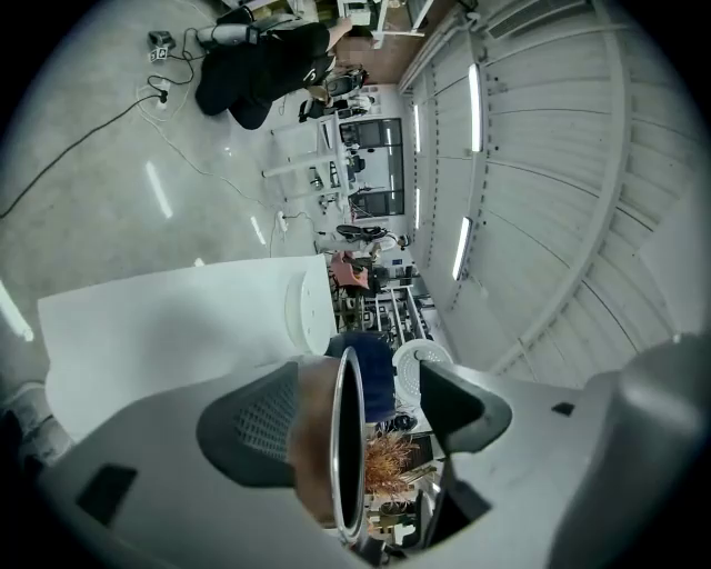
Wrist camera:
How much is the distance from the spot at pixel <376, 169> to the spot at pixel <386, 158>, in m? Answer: roughly 0.430 meters
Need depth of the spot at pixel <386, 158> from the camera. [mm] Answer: roughly 4030 millimeters
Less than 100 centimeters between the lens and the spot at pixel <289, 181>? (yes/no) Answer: no
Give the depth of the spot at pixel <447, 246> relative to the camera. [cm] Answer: roughly 362.8 centimeters
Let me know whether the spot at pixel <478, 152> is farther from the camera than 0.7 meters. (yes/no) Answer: yes
